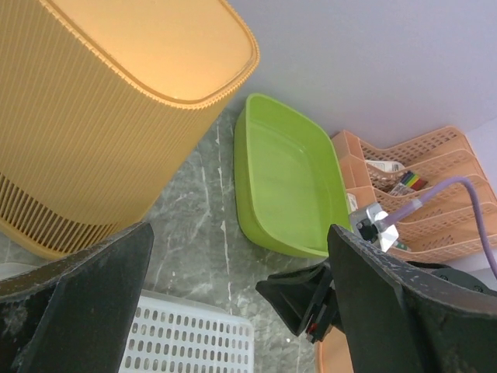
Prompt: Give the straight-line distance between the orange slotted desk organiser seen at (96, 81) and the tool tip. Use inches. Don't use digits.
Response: Six inches.

